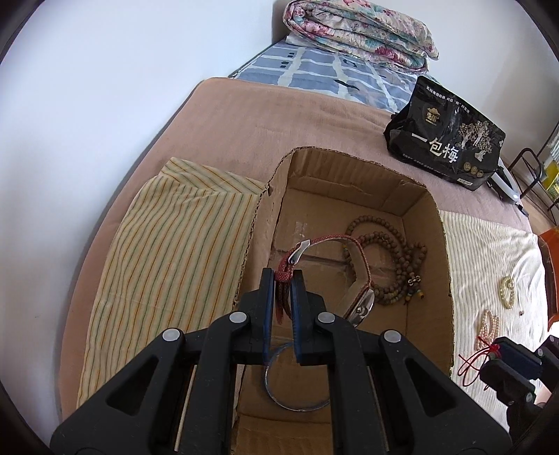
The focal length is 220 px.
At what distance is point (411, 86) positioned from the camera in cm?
64.5

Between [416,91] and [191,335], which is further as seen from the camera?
[416,91]

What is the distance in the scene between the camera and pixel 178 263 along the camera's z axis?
192 millimetres

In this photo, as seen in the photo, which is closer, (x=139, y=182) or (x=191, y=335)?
(x=191, y=335)

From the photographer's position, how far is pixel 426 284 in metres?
0.172

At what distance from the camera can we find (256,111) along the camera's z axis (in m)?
0.344

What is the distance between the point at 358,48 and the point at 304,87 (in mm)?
605

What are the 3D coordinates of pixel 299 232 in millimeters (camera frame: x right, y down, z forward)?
(19, 12, 218)

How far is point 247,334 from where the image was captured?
0.073m

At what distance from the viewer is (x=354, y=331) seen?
0.068 m

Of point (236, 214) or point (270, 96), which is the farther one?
point (270, 96)

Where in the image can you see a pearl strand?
(489, 324)

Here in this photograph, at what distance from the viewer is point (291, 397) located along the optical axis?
0.449ft

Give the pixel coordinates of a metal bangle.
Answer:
[297, 403]

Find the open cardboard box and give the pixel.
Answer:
[276,210]

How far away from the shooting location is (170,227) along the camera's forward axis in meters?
0.211

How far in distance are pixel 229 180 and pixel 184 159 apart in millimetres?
81

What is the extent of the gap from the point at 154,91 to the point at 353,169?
1.065 ft

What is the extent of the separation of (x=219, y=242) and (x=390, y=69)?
1087 mm

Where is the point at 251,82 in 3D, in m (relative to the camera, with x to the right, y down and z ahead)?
(-0.065, -0.304, 0.402)

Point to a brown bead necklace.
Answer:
[388,259]

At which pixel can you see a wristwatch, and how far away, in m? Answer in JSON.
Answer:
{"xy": [360, 305], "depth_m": 0.113}
